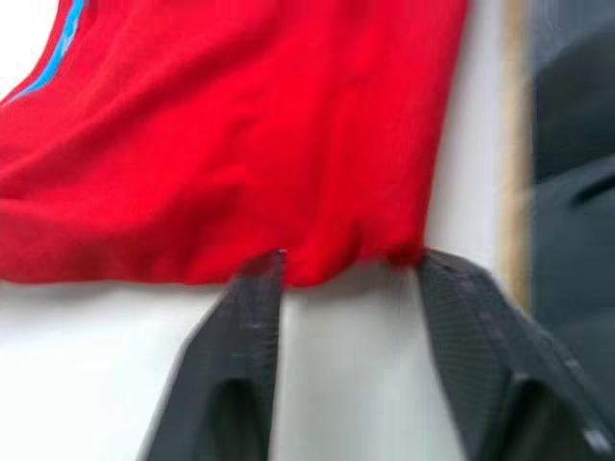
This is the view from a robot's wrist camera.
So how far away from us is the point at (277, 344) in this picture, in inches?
~2.8 in.
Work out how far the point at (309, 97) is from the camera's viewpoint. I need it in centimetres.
~12.9 cm.
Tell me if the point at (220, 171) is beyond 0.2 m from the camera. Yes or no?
No.
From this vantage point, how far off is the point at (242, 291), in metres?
~0.073 m.
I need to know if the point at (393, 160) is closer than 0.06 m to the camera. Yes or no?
No.
